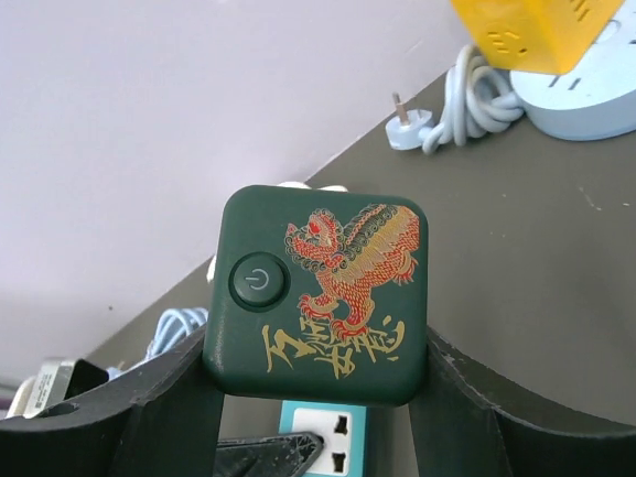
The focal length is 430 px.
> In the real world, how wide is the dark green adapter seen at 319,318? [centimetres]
5.4 cm
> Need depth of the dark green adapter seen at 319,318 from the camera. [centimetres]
10.5 cm
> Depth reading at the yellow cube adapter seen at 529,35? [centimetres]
22.7 cm
